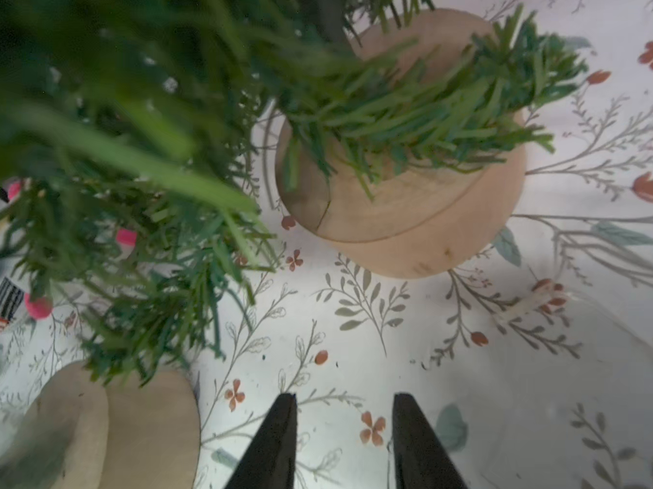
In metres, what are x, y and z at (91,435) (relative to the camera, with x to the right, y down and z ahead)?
(-0.106, 0.080, 0.158)

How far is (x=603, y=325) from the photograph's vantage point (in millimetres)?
111

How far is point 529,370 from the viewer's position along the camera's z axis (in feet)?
0.390

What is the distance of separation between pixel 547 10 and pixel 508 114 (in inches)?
4.70

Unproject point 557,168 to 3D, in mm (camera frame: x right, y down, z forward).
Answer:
(101, -31, 135)

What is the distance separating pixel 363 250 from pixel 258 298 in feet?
0.323

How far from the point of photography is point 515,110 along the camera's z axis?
0.096 meters

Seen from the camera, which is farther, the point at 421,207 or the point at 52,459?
the point at 52,459

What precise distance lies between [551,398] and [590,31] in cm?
15.8

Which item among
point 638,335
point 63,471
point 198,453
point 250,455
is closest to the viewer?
point 250,455

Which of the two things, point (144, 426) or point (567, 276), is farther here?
point (144, 426)

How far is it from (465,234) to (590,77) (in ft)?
0.317

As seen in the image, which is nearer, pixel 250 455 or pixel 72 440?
pixel 250 455

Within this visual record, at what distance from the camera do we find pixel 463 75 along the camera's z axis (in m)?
0.088

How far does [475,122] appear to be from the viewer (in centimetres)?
9.2

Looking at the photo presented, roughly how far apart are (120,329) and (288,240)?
0.107 metres

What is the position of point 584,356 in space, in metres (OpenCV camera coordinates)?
(0.091, 0.037, 0.112)

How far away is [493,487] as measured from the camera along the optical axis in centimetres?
11.5

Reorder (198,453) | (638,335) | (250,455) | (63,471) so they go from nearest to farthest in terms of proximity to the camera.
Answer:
(250,455) → (638,335) → (63,471) → (198,453)

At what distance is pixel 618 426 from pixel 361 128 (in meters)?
0.120

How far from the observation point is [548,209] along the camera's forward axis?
0.433 feet

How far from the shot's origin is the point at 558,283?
12.2 centimetres

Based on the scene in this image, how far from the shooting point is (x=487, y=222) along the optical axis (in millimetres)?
126
